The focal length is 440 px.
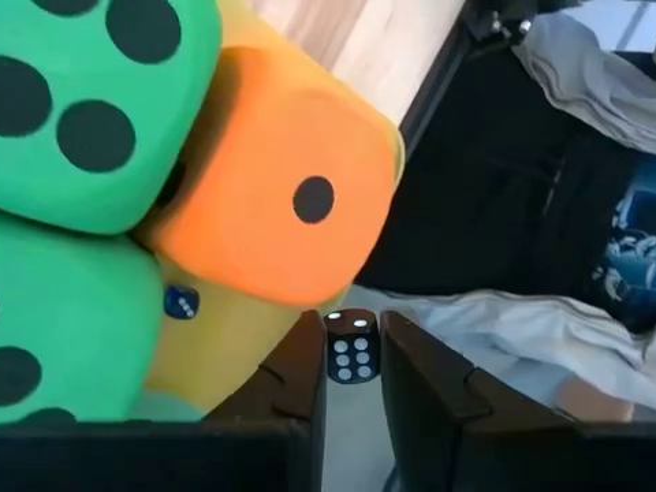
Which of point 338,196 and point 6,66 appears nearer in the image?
point 6,66

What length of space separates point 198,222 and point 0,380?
6.7 cm

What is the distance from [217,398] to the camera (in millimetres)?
260

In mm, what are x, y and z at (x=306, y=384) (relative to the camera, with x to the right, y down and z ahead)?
(-3, 21, 68)

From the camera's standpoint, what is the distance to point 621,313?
55.2 cm

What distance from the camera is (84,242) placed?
113mm

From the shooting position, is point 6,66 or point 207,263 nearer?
point 6,66

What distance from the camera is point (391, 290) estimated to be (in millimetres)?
686

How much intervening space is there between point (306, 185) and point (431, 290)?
553 mm

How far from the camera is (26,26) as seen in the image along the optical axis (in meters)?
0.092

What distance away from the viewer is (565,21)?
0.585 metres

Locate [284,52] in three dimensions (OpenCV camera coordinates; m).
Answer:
(-0.014, -0.064, 0.146)

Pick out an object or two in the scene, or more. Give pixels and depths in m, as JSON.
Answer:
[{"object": "yellowish translucent tray", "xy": [209, 347], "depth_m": 0.246}, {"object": "tiny dark die", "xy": [349, 346], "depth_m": 0.100}]

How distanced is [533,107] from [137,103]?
60.6 centimetres

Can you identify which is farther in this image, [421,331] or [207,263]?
[207,263]

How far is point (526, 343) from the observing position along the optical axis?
1.922ft

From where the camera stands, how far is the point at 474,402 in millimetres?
63

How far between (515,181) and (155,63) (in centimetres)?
59.9
